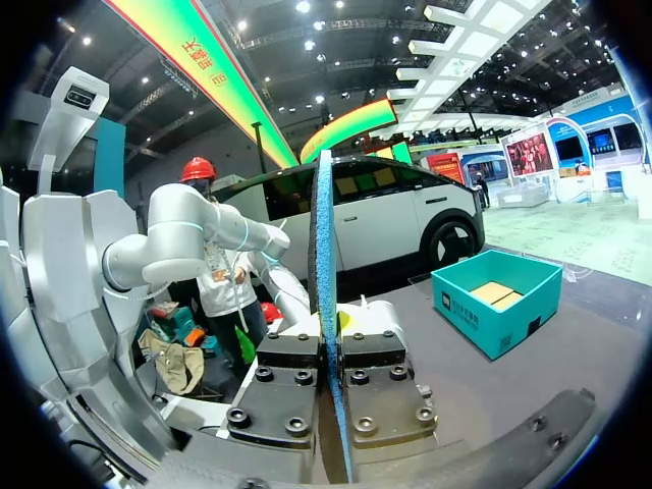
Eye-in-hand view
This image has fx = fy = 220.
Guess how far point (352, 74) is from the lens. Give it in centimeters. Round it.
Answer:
536 centimeters from the camera.
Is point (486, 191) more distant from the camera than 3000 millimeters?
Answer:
yes
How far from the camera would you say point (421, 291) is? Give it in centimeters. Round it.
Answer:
Looks like 87 centimeters.
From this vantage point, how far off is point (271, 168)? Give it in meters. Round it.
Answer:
That's 7.10 meters.
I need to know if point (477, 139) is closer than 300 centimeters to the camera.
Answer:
no
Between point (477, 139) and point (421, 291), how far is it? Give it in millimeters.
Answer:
About 8681 millimeters.
